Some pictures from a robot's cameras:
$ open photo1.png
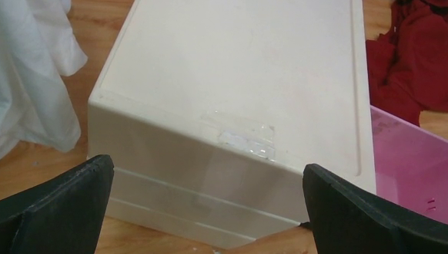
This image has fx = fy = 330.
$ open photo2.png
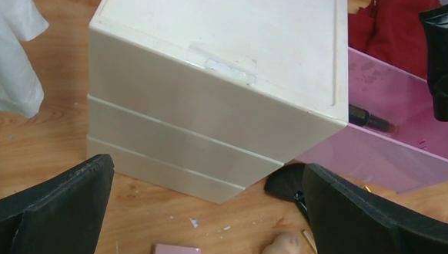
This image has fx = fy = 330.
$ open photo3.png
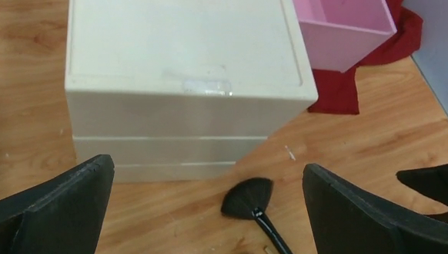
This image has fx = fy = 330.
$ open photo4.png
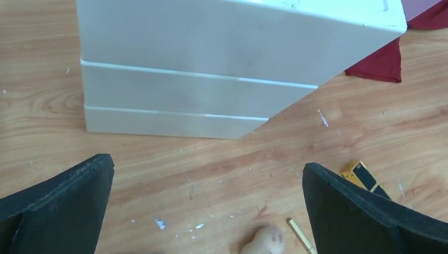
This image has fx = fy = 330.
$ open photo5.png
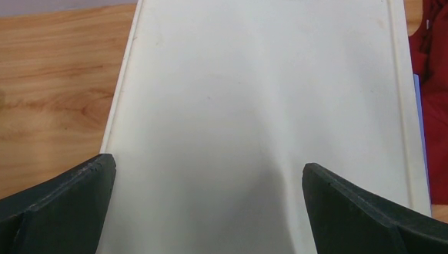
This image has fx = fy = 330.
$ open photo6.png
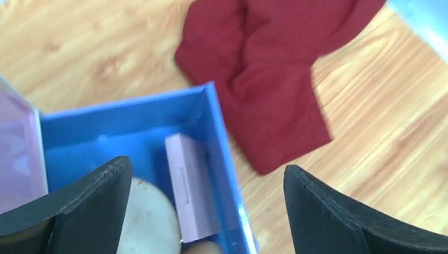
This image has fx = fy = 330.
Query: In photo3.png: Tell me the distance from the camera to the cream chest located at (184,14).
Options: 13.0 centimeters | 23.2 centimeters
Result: 23.2 centimeters
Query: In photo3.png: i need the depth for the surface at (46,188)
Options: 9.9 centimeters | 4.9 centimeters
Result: 9.9 centimeters
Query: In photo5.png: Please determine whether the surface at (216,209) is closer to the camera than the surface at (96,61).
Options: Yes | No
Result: Yes
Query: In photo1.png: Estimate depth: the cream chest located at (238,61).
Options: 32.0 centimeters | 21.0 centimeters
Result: 21.0 centimeters
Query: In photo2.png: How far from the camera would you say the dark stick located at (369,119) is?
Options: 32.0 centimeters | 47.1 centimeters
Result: 32.0 centimeters
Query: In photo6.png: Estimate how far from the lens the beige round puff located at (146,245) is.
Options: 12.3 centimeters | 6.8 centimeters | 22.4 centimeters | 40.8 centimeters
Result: 22.4 centimeters
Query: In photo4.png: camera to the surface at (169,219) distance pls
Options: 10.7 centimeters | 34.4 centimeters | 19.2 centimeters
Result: 34.4 centimeters
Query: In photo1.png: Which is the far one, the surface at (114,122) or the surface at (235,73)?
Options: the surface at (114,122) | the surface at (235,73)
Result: the surface at (235,73)
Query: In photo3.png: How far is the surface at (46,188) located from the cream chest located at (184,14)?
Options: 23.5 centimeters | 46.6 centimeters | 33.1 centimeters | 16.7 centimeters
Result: 16.7 centimeters
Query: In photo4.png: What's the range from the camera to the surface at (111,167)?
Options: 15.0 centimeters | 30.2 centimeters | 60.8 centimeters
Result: 15.0 centimeters
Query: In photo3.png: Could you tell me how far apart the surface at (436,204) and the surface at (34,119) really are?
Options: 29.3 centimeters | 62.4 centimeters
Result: 62.4 centimeters
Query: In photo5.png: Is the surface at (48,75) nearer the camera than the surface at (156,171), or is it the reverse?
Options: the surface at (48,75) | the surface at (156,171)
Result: the surface at (156,171)
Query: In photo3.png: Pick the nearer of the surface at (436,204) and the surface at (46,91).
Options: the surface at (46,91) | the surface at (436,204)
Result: the surface at (46,91)
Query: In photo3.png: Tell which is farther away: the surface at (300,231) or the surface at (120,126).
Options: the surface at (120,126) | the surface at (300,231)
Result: the surface at (300,231)
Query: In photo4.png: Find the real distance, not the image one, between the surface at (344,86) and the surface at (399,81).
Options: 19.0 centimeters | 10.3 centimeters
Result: 10.3 centimeters
